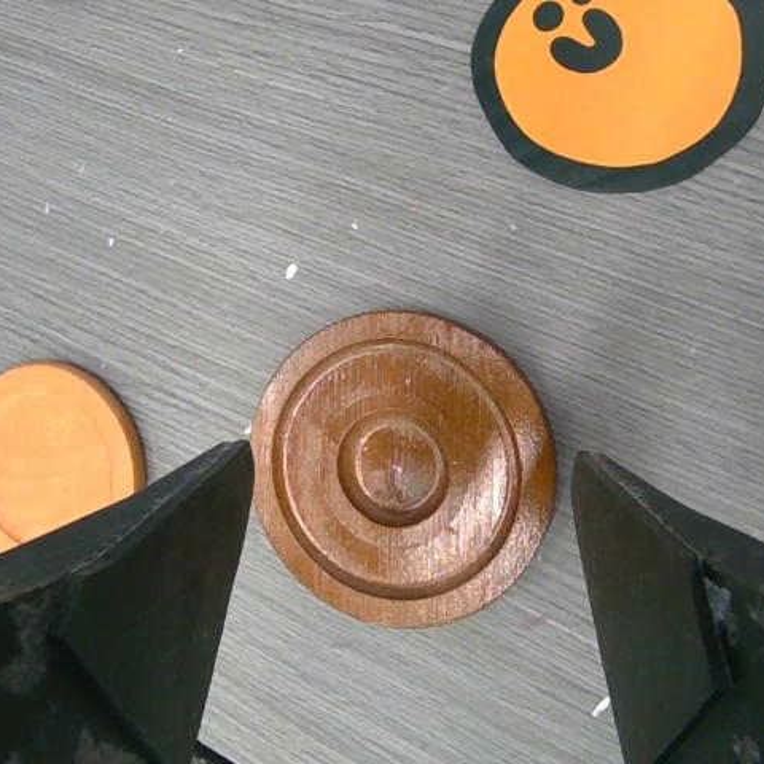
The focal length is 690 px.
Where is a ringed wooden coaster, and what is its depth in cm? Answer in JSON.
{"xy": [403, 449], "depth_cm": 23.6}
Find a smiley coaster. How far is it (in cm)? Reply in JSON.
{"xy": [619, 83], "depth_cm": 21.4}
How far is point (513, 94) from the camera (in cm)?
22.4
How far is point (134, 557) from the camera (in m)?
0.09
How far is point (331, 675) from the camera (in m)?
0.26
